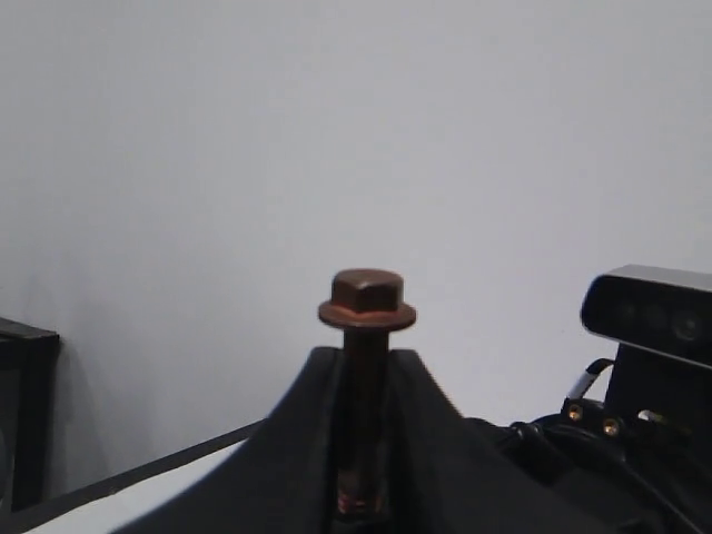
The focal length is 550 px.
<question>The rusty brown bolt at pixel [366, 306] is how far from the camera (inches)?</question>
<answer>4.4 in</answer>
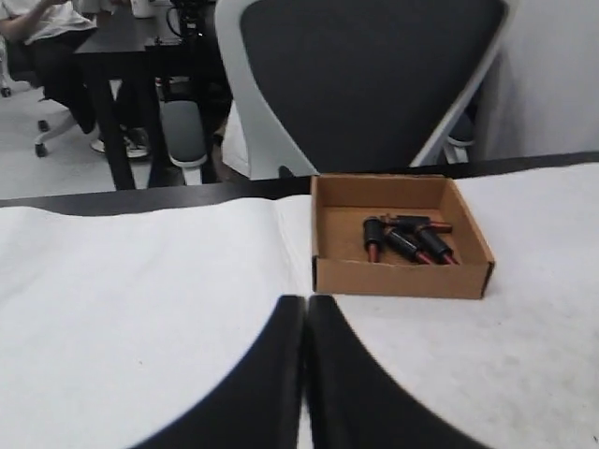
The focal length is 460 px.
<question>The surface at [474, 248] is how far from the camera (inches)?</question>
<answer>16.5 in</answer>
